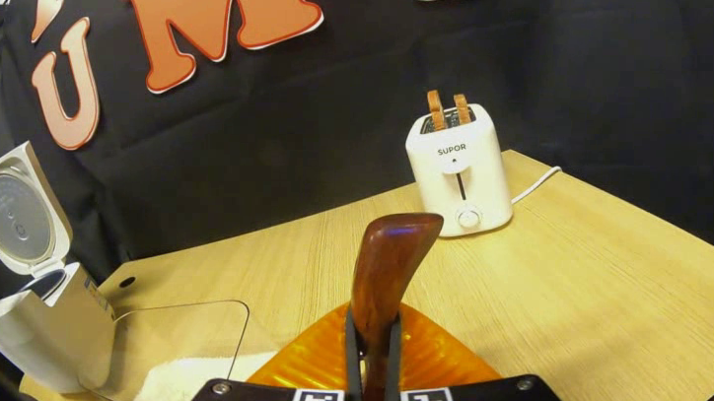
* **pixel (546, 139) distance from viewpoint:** 567 millimeters.
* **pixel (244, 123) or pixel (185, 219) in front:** Pixel (244, 123).
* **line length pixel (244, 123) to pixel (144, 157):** 261 millimeters.
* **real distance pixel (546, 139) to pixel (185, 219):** 833 millimeters.
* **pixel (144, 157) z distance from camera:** 567 millimeters.
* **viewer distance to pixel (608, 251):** 275 millimeters.
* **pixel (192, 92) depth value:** 496 millimeters.
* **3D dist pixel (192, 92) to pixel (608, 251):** 701 millimeters.
